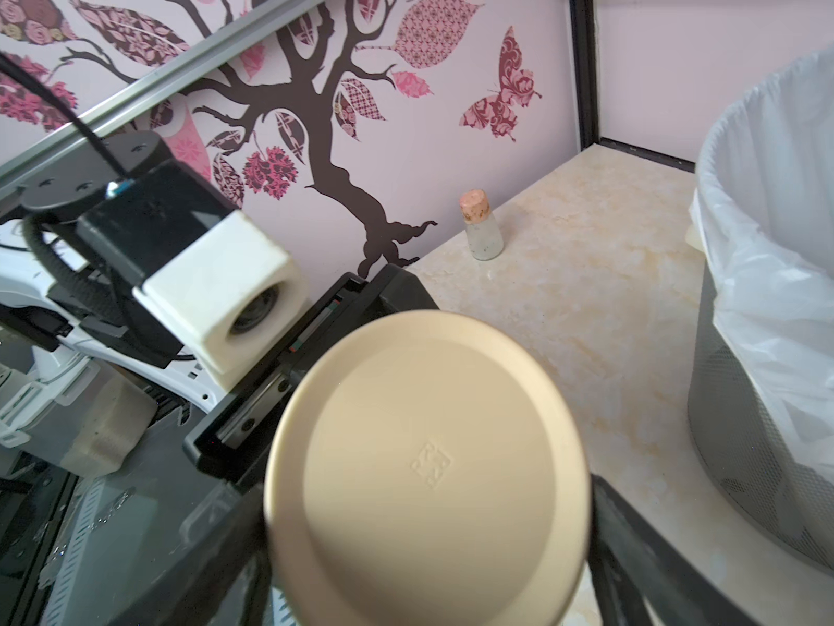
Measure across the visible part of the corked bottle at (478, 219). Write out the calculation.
True span ≈ 12.0 cm
Opposite edges: (469, 191), (491, 258)
Apparent span = √((491 − 469)² + (258 − 191)²) = 71 px
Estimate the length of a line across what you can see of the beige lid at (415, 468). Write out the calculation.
True span ≈ 8.4 cm
Opposite edges: (267, 468), (587, 468)
Apparent span = 587 − 267 = 320 px
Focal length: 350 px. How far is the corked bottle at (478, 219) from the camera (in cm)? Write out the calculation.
Distance = focal length × true span / apparent span = 350 × 12.0 / 71 = 59.2 cm
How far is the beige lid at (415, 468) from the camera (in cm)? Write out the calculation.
Distance = focal length × true span / apparent span = 350 × 8.4 / 320 = 9.2 cm
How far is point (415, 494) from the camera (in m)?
0.091
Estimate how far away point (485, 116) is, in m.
0.698
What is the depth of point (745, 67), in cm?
49.4
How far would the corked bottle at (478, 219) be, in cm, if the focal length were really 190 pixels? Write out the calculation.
Distance = focal length × true span / apparent span = 190 × 12.0 / 71 = 32.1 cm
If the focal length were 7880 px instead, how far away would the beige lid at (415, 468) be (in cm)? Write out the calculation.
Distance = focal length × true span / apparent span = 7880 × 8.4 / 320 = 206.8 cm
